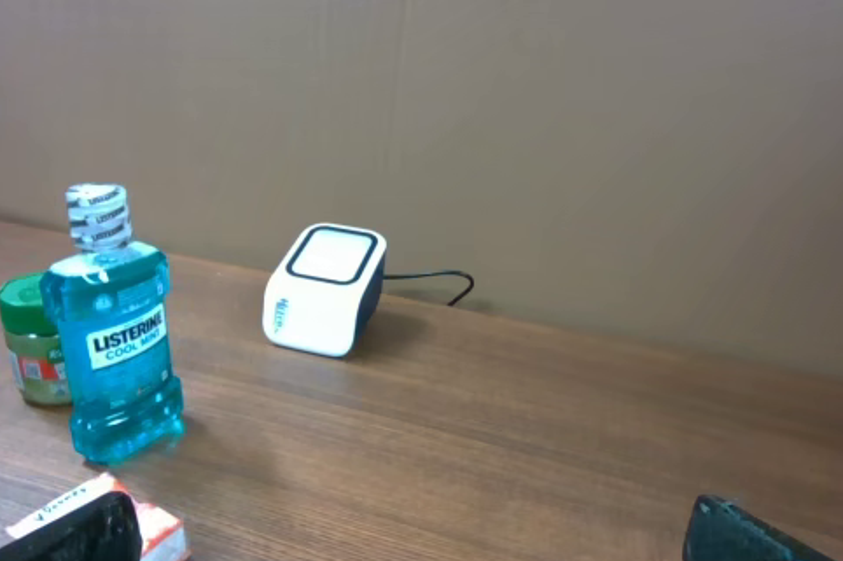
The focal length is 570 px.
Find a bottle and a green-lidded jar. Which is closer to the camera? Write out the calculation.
Bottle: pixel (105, 287), depth: about 32.4 cm
Green-lidded jar: pixel (30, 332), depth: about 38.5 cm
Compare the depths: 32.4 < 38.5
Closer: bottle
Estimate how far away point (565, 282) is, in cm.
62.9
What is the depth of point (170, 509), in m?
0.338
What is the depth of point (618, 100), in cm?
54.6
